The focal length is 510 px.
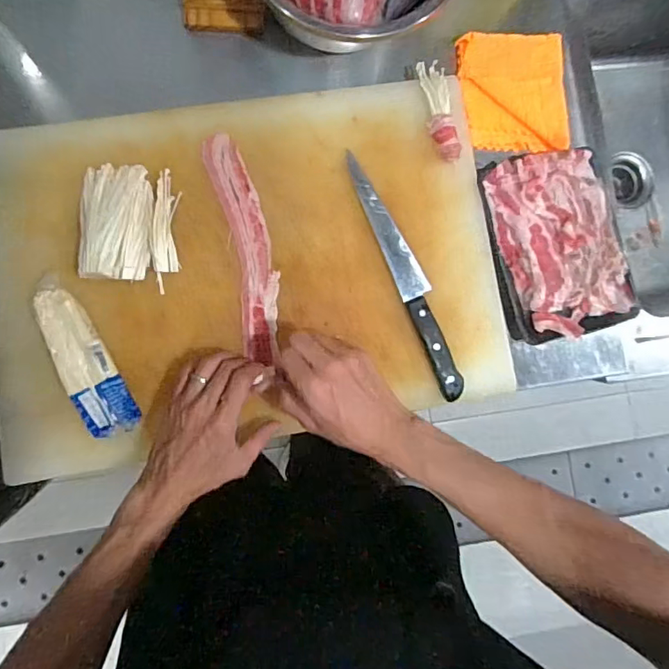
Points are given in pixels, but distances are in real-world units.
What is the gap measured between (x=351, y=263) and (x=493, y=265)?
0.175 metres

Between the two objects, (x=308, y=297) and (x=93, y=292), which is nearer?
(x=93, y=292)

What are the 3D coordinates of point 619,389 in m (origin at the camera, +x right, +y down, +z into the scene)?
(0.767, 0.129, 1.526)

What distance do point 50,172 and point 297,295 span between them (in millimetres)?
318

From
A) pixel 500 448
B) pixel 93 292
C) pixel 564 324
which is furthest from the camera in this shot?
pixel 500 448

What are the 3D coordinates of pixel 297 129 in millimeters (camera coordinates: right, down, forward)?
(-46, -249, 580)

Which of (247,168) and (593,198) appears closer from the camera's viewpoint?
(247,168)

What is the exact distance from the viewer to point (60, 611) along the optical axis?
0.421 meters

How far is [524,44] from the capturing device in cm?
63.1

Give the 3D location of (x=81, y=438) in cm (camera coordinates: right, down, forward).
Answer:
(-28.6, 11.3, 56.4)

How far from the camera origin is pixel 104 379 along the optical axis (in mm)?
531

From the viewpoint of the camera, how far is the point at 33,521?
1.339 metres

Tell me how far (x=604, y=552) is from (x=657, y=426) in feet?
4.385

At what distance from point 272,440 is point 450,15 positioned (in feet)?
2.033

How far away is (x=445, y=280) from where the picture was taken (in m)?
0.623

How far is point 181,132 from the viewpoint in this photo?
0.559 metres

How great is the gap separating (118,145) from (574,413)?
136.6cm

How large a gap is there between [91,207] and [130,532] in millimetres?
327

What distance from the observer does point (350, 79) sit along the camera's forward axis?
27.38 inches

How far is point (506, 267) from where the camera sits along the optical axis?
0.645 metres

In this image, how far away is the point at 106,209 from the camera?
519 millimetres

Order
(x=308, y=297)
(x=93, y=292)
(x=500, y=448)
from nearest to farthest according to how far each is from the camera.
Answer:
(x=93, y=292) → (x=308, y=297) → (x=500, y=448)

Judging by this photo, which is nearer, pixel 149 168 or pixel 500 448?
pixel 149 168
